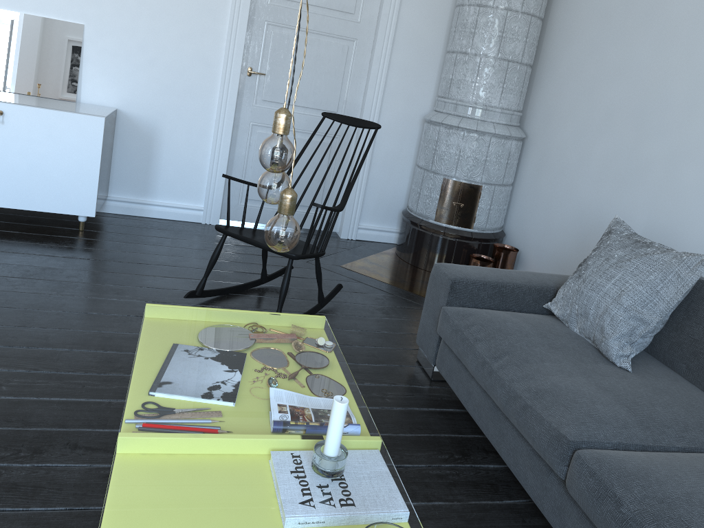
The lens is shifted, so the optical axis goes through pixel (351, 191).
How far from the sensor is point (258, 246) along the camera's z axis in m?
2.84

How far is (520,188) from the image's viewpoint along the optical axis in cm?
427

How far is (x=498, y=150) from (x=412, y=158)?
2.63 ft

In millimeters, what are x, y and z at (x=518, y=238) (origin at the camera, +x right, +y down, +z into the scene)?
(1160, 324, 4230)

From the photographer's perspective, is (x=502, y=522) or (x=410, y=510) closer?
(x=502, y=522)

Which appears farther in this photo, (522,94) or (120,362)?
(522,94)

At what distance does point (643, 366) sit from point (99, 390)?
1.96 meters

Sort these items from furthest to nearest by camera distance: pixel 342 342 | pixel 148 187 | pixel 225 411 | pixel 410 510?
pixel 410 510 → pixel 225 411 → pixel 148 187 → pixel 342 342

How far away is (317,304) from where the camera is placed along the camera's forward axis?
3.16 metres

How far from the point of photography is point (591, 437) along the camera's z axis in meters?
1.70

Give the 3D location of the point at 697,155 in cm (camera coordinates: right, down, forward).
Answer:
(162, -17, 283)

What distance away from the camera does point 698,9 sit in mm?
2934

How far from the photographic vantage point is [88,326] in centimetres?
257

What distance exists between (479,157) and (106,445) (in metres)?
2.90

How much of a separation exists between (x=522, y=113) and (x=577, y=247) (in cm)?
120

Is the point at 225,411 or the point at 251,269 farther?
the point at 225,411

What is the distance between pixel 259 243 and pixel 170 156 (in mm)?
1716

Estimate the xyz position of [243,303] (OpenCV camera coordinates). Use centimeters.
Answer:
(-56, 57, 311)

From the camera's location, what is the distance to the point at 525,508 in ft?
6.32

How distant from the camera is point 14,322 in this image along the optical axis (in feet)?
8.20

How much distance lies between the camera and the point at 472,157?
4.05 m

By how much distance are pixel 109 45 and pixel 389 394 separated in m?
2.93

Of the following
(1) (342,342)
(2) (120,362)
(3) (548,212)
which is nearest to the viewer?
(2) (120,362)
